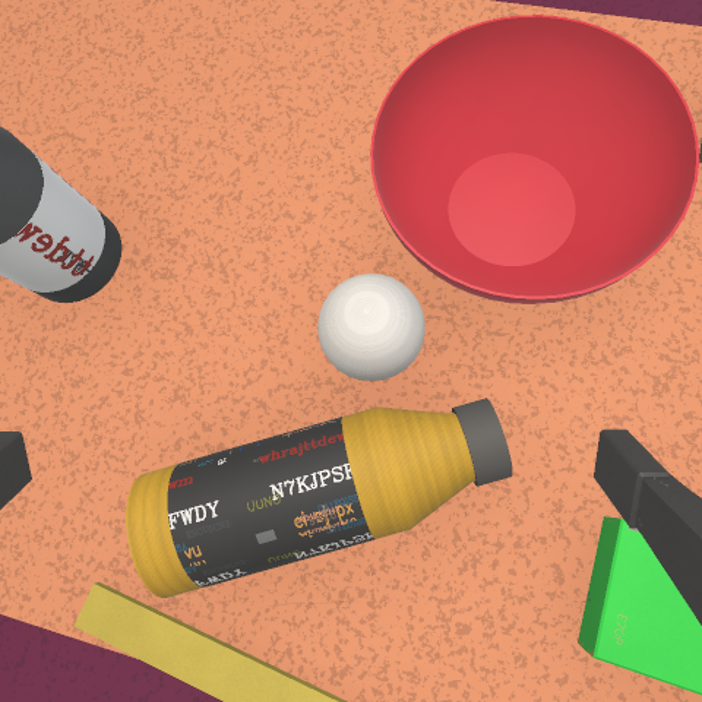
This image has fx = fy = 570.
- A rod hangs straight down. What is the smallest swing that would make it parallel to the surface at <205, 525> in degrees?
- About 82 degrees
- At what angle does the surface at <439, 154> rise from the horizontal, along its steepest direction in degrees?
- About 45 degrees
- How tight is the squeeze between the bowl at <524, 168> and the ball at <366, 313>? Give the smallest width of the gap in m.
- About 0.01 m
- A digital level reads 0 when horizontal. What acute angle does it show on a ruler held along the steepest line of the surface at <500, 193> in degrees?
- About 0 degrees
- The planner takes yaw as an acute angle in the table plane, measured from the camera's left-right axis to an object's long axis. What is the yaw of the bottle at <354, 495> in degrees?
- About 15 degrees
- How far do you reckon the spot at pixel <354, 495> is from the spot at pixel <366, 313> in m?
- About 0.06 m
